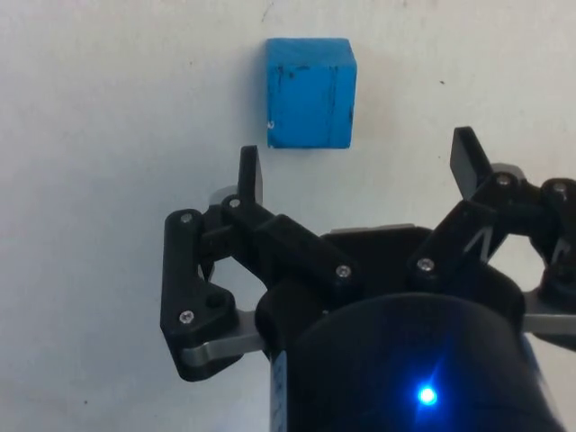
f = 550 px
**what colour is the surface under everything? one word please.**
white

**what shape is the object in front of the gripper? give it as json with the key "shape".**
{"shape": "cube"}

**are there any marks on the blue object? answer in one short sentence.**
yes, it has some dark scuffs and scratches on it.

**Now determine: the point at (x=401, y=128) or the blue cube at pixel (x=310, y=92), which is farther from the camera?**
the point at (x=401, y=128)

**farther from camera: the point at (x=131, y=281) or the point at (x=101, y=116)?**
the point at (x=131, y=281)

